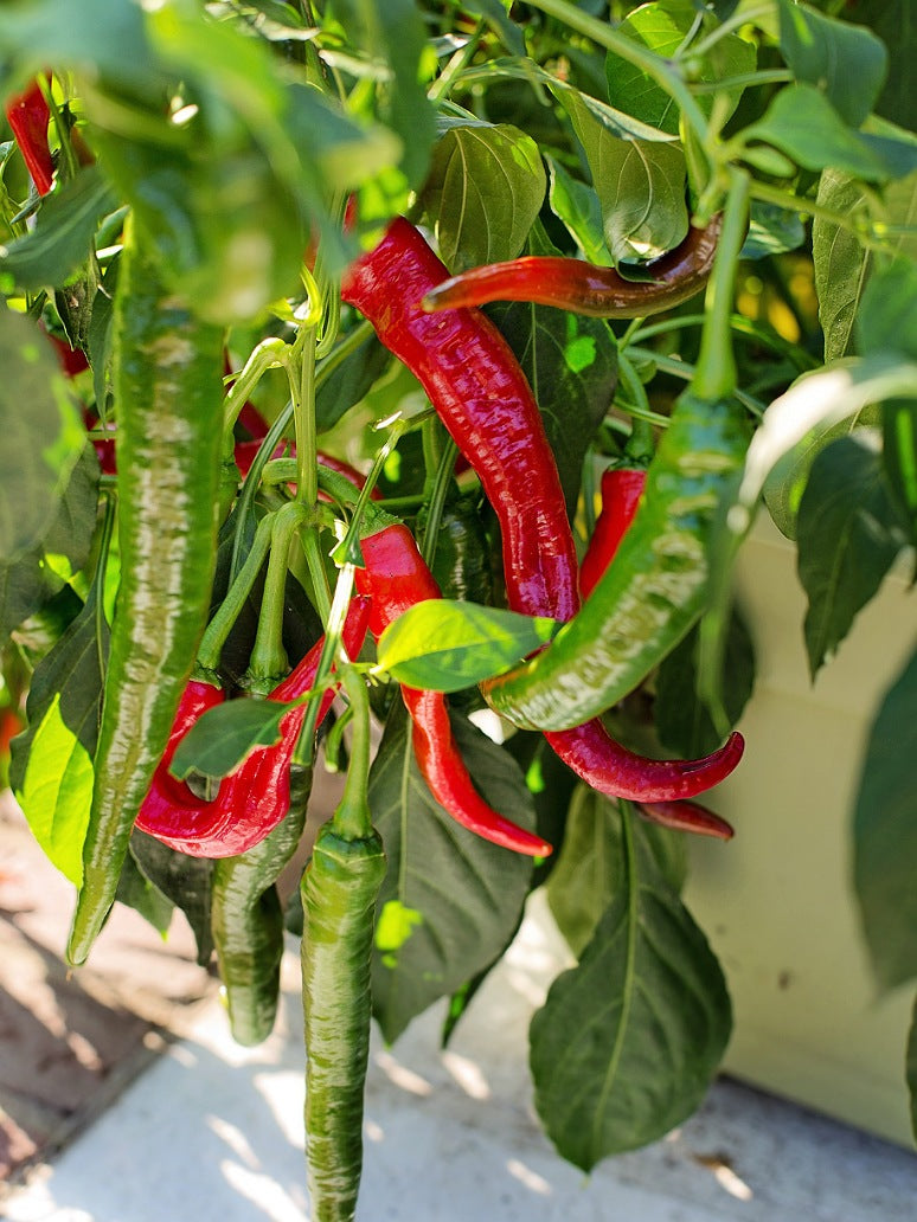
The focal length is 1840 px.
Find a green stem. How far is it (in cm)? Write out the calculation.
Pixel: (723, 297)
Opposite edges: (711, 399), (739, 169)
Span in the image = sqrt((739 - 711)**2 + (399 - 169)**2) = 232 px
True span ~ 4.1 cm
Depth = focal length * true span / span in the image = 1840 * 4.1 / 232 = 32.5 cm
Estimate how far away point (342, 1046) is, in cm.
43.8
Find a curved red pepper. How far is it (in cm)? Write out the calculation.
Pixel: (507, 482)
Opposite edges: (390, 227), (664, 799)
Span in the image = sqrt((664 - 390)**2 + (799 - 227)**2) = 634 px
True span ~ 14.3 cm
Depth = focal length * true span / span in the image = 1840 * 14.3 / 634 = 41.5 cm
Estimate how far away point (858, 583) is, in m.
0.38
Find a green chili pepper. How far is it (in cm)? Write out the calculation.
Pixel: (153, 558)
Opposite edges: (79, 960), (128, 222)
Span in the image = sqrt((128 - 79)**2 + (960 - 222)**2) = 740 px
True span ~ 14.7 cm
Depth = focal length * true span / span in the image = 1840 * 14.7 / 740 = 36.6 cm
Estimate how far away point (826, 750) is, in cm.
55.5
